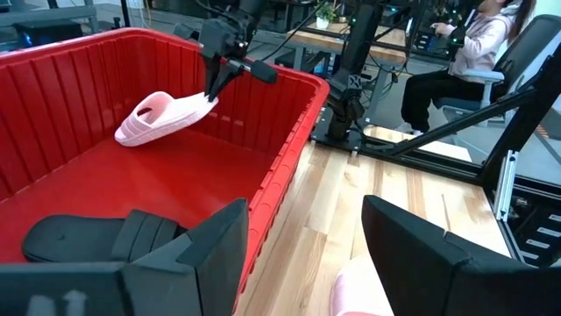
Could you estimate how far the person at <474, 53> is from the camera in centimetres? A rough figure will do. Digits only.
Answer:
190
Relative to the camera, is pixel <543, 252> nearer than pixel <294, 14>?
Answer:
Yes
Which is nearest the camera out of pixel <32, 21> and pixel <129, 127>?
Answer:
pixel <129, 127>
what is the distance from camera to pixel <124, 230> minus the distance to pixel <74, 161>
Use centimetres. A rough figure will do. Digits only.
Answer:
-15
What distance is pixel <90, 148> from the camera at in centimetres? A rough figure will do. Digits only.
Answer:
56
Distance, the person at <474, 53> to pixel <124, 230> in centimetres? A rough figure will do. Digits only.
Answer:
230
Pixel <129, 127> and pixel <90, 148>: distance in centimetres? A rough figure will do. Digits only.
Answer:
9
